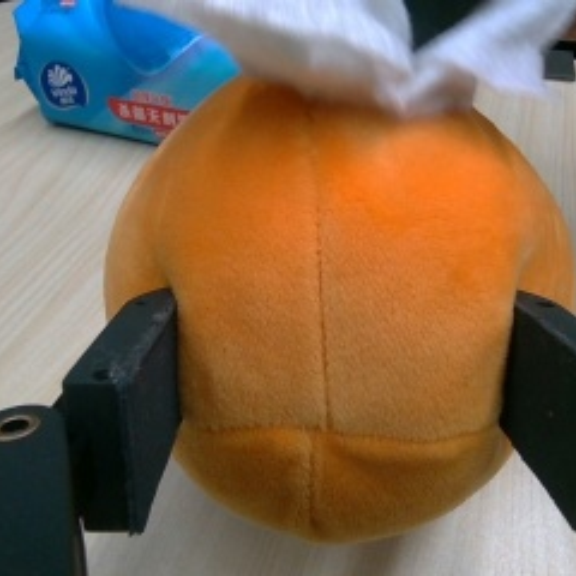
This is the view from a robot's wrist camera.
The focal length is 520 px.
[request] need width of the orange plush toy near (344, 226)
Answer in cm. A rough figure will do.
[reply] about 7 cm
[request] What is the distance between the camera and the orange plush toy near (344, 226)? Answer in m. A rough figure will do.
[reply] about 0.08 m
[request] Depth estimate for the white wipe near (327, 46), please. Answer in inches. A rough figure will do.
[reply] about 3 in
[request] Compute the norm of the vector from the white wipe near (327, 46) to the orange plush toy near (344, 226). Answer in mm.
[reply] about 30 mm
